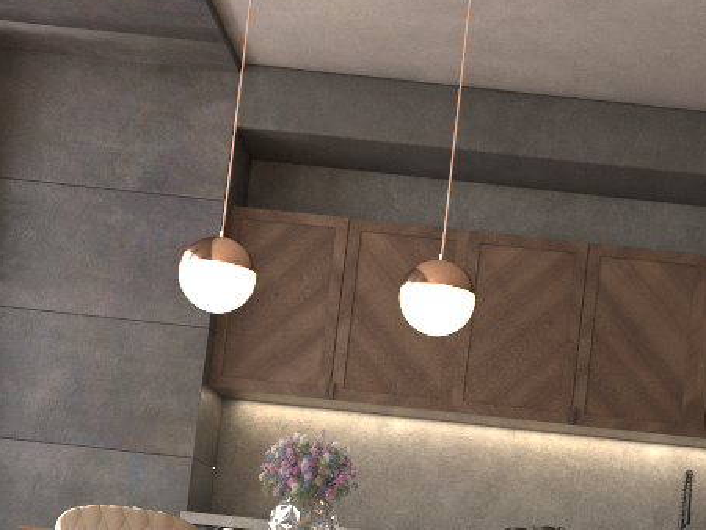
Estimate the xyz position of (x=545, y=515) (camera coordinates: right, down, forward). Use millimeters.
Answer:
(927, 1201, 6605)

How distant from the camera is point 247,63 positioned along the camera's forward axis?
22.2 ft

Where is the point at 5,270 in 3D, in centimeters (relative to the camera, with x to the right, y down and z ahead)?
(-158, 4, 664)

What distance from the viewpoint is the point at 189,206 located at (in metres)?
6.63

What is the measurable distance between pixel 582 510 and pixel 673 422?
0.66 metres

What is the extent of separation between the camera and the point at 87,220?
21.9 ft

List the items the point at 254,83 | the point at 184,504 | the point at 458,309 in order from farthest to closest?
the point at 254,83 → the point at 184,504 → the point at 458,309

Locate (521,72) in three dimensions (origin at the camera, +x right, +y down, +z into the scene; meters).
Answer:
(0.76, -0.85, 6.39)

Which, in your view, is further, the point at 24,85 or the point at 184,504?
the point at 24,85

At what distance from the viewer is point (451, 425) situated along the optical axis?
22.2 feet

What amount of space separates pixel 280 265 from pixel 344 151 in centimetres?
64

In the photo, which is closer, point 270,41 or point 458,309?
point 458,309

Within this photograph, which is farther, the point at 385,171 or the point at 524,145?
the point at 385,171

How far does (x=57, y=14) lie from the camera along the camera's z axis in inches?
252

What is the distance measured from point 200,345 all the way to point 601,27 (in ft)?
7.44

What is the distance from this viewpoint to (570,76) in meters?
6.34

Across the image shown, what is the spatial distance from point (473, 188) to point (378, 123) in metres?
0.67

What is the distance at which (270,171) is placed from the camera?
7.15 metres

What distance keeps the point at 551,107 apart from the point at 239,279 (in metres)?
2.62

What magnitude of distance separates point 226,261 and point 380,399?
2212 millimetres

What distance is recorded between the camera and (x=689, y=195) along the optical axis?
6750 mm

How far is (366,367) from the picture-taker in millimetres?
6513

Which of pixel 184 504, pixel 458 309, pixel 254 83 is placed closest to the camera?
pixel 458 309
